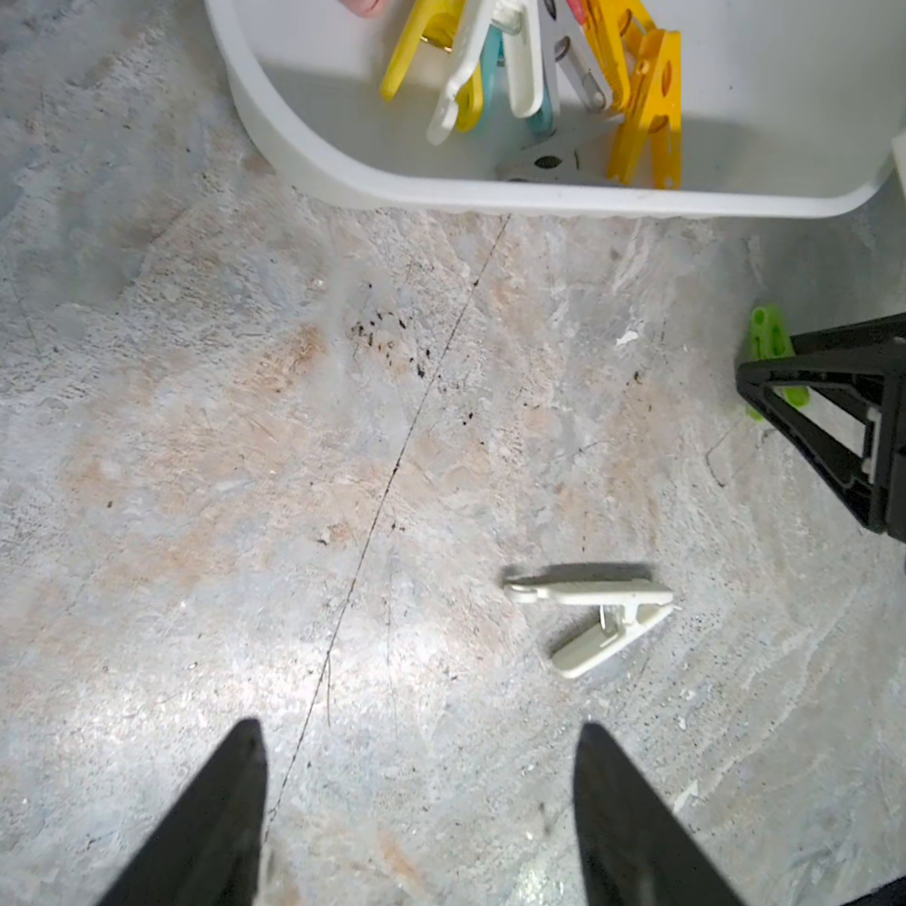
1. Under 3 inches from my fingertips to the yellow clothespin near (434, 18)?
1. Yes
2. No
2
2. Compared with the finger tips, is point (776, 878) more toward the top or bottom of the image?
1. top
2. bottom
2
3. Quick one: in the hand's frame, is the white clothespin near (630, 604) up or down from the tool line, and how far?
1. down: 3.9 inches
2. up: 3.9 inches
1
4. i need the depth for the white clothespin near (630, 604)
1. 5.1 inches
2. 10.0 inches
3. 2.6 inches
2
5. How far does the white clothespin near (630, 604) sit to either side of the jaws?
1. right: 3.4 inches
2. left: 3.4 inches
1
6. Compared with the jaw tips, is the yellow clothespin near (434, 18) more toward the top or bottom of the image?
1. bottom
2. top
2
